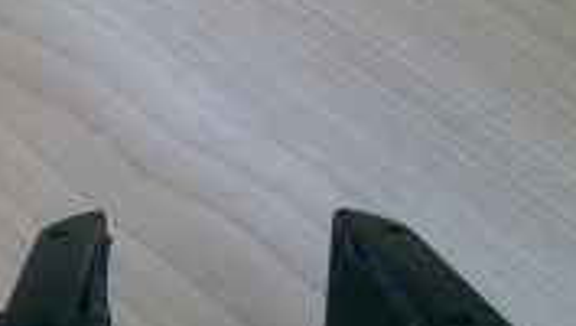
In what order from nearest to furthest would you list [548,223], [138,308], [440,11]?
[138,308]
[548,223]
[440,11]

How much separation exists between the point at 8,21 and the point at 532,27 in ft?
0.499

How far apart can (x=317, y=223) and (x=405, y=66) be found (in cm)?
5.4

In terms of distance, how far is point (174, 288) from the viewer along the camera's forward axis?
0.574ft

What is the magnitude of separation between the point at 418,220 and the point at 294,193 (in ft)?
0.105

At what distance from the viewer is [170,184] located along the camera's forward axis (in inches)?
7.39

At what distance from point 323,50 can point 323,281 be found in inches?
2.70

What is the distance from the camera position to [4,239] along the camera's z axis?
0.177m

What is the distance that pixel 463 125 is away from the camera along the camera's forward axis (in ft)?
0.665

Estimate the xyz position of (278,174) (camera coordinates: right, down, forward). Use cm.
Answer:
(-0.3, 0.3, 19.2)

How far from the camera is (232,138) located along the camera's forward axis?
0.195m

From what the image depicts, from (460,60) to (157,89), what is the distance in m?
0.085

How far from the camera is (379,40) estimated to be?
213 mm

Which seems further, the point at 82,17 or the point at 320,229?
the point at 82,17

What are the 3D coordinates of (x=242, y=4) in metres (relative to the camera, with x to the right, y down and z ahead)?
(-0.014, -0.047, 0.215)

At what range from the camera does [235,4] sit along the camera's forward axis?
0.215 meters

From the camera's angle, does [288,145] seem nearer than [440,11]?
Yes

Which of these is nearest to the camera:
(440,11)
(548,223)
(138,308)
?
(138,308)

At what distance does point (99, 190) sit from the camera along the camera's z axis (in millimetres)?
185

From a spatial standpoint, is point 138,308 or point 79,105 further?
point 79,105

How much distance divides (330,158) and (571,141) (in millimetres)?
63

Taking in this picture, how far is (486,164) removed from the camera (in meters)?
0.198

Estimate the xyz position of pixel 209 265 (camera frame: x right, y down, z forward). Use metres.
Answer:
(-0.020, 0.026, 0.179)
